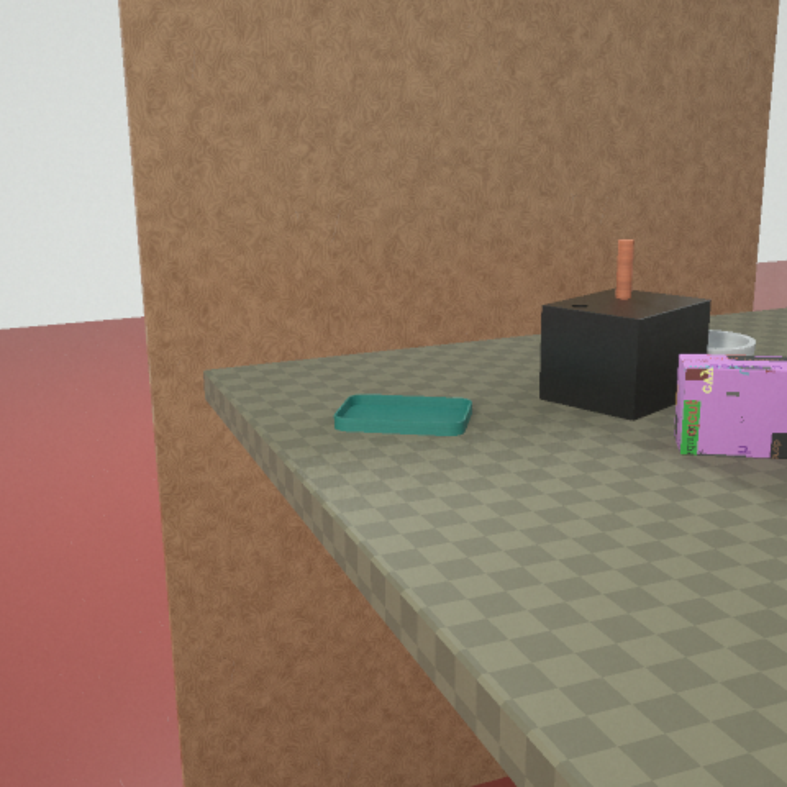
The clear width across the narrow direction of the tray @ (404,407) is 0.063 m.
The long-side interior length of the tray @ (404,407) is 0.093 m.
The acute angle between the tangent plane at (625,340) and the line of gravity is 0 deg.
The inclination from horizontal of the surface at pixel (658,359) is 90 deg.
